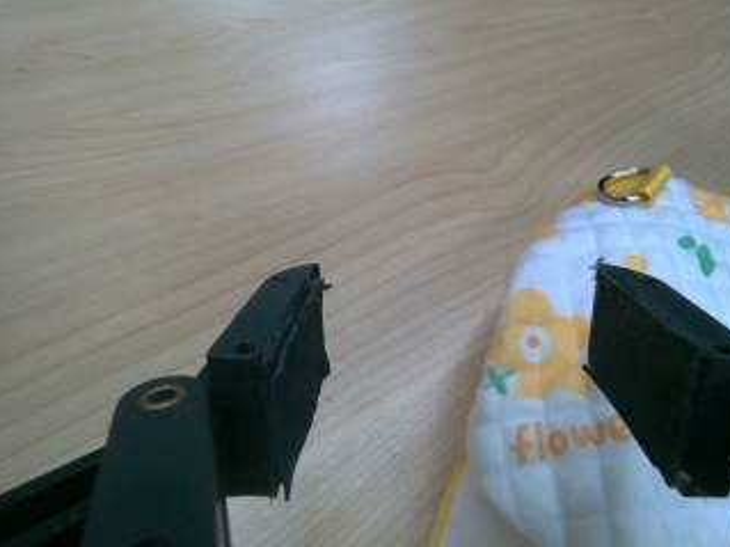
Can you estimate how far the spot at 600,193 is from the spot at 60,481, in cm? 16.3 cm
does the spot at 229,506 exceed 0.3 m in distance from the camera no
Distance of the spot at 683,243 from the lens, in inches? 5.5 in
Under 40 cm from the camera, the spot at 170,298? yes
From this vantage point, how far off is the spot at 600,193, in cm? 16.3 cm
